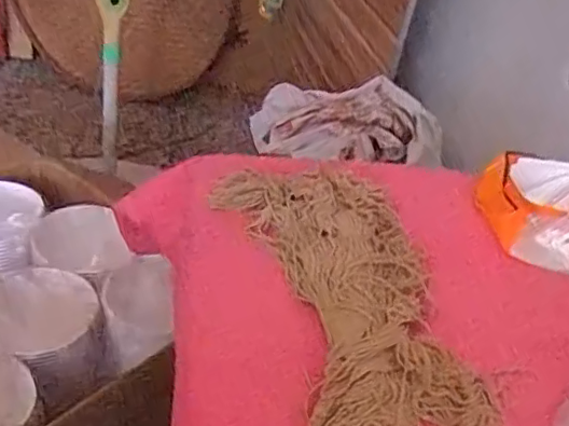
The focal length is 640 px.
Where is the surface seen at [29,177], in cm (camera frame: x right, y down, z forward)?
(-49.0, -6.7, 128.1)

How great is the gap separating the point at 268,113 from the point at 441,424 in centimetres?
110.8

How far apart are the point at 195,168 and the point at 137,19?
1710mm

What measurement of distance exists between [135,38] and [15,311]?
5.119ft

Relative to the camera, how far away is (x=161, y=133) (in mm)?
2663

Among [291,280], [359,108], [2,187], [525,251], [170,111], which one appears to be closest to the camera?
[291,280]

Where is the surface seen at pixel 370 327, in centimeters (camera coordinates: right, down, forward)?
(6.8, 9.1, 50.7)

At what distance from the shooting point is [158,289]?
3.129ft

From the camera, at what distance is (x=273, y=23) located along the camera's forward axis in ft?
7.948

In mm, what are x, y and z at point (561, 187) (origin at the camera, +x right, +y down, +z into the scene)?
(300, -28, 685)

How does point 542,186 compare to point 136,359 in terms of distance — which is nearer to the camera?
point 542,186

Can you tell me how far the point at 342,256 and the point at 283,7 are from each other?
196.9 centimetres

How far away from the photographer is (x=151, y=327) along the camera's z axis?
0.931 meters

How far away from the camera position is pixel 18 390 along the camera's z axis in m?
0.774

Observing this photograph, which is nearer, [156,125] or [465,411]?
[465,411]

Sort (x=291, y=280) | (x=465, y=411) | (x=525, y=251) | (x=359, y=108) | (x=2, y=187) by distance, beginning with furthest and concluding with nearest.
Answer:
(x=359, y=108)
(x=2, y=187)
(x=525, y=251)
(x=291, y=280)
(x=465, y=411)

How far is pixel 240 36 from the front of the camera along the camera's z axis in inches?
98.59

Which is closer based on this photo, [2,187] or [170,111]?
[2,187]

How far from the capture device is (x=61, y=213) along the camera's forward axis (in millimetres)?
1047

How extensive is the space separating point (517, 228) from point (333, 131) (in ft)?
2.096

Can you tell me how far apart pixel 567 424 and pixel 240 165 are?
1.370ft

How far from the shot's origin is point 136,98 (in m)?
2.610

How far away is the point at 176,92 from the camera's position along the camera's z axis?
8.282 feet
